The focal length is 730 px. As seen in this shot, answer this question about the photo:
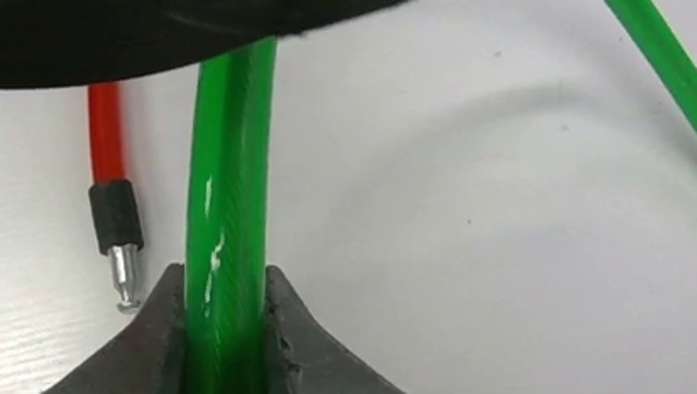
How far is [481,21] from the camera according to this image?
0.340m

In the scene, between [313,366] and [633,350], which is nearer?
[313,366]

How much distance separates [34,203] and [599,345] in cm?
21.6

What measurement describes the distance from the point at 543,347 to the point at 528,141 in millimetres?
86

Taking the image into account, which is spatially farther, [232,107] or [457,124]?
[457,124]

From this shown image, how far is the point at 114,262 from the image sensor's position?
255 mm

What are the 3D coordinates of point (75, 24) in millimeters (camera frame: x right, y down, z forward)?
(-27, -17, 69)

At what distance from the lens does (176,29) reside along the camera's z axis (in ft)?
0.247

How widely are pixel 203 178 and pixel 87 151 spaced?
183 millimetres

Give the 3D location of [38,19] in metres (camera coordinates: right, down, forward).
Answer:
(-0.030, -0.017, 0.067)

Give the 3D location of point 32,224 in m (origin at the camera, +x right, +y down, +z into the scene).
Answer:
(-0.120, 0.010, 0.264)

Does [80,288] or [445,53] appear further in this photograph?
[445,53]

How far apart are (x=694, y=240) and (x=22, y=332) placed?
0.256 metres

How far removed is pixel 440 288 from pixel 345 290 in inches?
1.39

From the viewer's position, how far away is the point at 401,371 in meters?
0.263

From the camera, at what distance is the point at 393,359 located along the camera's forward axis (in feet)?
0.867

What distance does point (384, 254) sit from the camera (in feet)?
0.925

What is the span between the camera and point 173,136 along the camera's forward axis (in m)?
0.289

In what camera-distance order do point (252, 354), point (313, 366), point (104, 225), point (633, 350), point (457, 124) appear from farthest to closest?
point (457, 124), point (633, 350), point (104, 225), point (252, 354), point (313, 366)

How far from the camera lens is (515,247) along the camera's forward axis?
292 mm

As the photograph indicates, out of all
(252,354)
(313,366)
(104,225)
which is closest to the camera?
(313,366)

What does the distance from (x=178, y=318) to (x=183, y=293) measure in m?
0.010

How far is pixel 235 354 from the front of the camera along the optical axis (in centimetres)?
11.2
